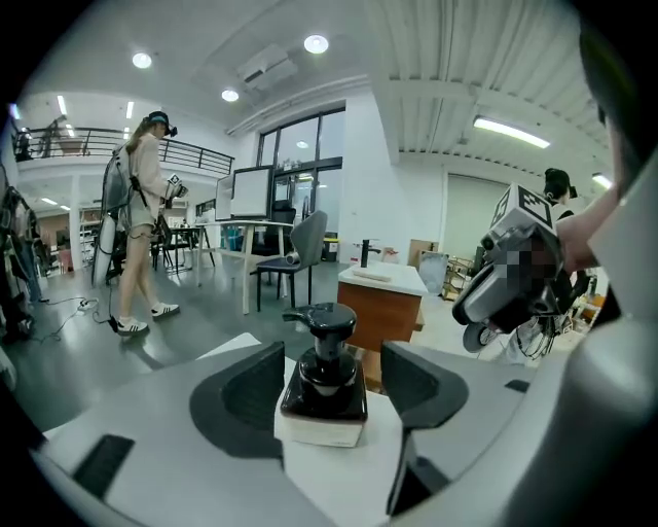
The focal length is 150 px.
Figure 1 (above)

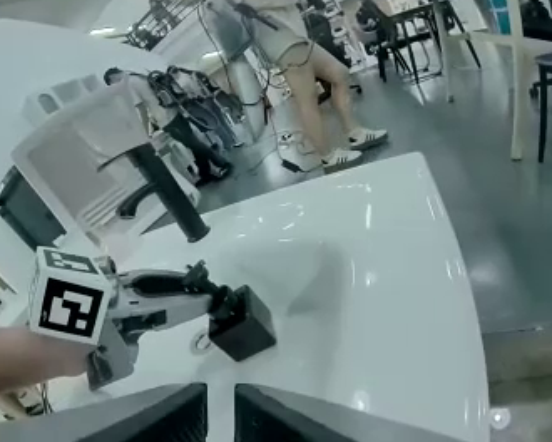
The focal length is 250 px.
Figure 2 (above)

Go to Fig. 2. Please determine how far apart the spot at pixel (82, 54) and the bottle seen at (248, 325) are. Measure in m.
~4.12m
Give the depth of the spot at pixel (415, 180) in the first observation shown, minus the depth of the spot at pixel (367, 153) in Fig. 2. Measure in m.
1.24m
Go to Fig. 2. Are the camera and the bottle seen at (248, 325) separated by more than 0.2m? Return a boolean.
True
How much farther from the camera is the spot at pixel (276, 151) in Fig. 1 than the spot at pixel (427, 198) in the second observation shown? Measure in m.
4.27m
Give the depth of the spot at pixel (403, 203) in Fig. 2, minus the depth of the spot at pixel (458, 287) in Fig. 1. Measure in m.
-2.32m
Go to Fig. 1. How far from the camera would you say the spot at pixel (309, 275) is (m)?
~1.41m
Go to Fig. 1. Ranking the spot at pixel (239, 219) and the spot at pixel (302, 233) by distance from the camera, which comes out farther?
The spot at pixel (239, 219)
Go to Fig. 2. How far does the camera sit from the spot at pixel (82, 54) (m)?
~2.54m
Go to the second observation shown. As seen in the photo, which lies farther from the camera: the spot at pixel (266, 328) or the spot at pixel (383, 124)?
The spot at pixel (383, 124)
